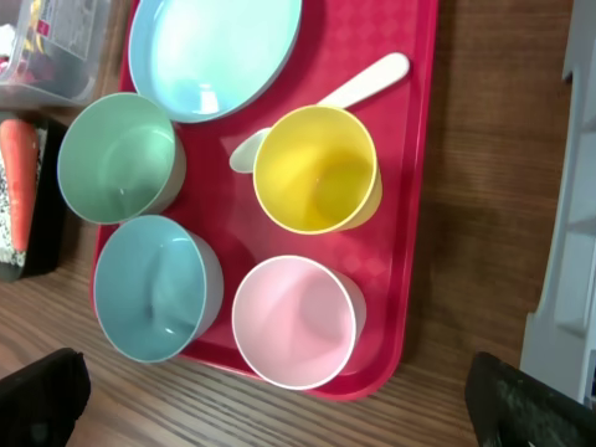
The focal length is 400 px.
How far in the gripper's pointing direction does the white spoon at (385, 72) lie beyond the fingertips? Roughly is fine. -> The white spoon at (385, 72) is 25cm ahead.
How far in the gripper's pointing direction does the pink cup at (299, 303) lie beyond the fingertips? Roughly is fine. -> The pink cup at (299, 303) is 18cm ahead.
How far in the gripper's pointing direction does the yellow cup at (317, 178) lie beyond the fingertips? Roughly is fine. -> The yellow cup at (317, 178) is 23cm ahead.
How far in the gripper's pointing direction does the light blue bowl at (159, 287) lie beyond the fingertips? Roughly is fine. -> The light blue bowl at (159, 287) is 25cm ahead.
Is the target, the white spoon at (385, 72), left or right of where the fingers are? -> From what I can see, right.
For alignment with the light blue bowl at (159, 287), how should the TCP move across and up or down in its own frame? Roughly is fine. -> It's 11cm to the left and 14cm down in the gripper's frame.
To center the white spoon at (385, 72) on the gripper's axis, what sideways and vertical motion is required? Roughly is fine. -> To line the gripper up with the white spoon at (385, 72) in its own frame, it should move 8cm to the right and 5cm up.
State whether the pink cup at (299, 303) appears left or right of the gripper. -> Hmm, right.
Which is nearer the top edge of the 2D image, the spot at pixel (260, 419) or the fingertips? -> The fingertips are closer to the top edge than the spot at pixel (260, 419).
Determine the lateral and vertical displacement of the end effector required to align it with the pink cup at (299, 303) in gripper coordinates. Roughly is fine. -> To line the gripper up with the pink cup at (299, 303) in its own frame, it should move 2cm to the right and 11cm down.
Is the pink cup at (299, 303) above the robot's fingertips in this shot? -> Yes.
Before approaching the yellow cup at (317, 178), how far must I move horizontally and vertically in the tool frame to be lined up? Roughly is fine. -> The in-plane displacement from the gripper axis to the yellow cup at (317, 178) amounts to 3cm to the right and 3cm down.
